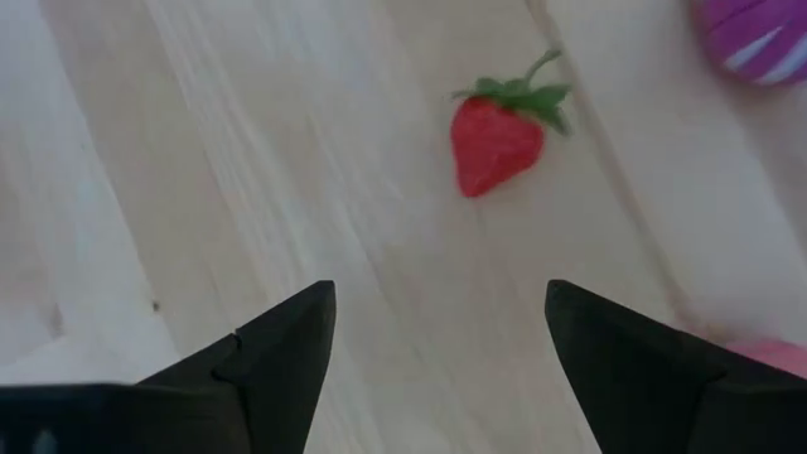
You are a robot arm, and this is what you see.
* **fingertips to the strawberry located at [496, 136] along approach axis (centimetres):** 5.3
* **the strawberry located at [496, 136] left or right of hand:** right
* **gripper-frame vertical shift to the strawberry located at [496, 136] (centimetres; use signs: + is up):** 3.7
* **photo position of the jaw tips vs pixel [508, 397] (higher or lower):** higher
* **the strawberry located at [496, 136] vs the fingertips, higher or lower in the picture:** higher
